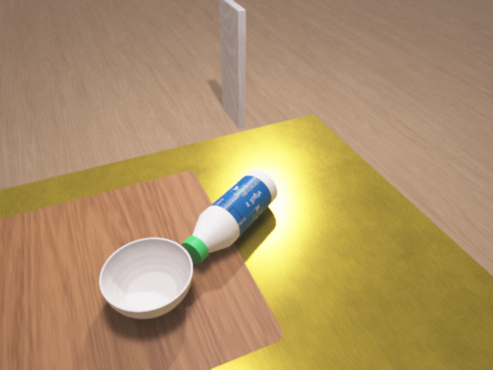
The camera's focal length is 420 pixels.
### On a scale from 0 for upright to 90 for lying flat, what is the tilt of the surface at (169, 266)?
About 40°

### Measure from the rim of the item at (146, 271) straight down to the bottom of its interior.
About 3.6 centimeters

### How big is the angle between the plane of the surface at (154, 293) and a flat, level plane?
About 0°

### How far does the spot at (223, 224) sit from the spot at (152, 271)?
About 9.7 centimeters

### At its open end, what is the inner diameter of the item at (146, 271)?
About 9.1 centimeters

